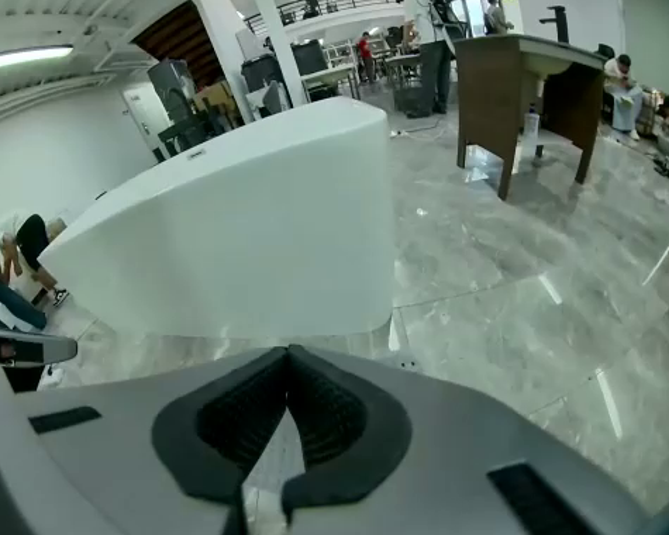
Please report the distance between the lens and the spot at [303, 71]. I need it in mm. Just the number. 2276
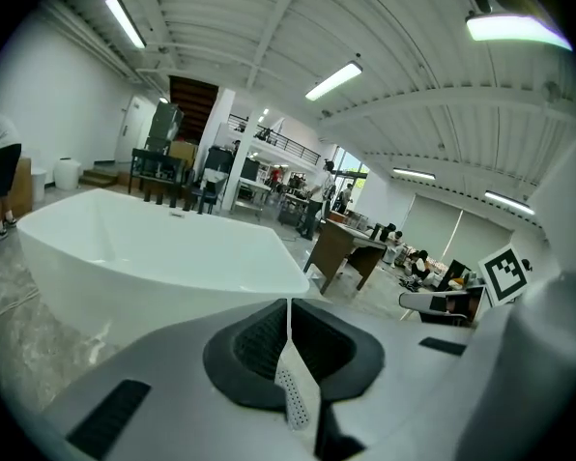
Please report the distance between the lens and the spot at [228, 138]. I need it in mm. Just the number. 4034
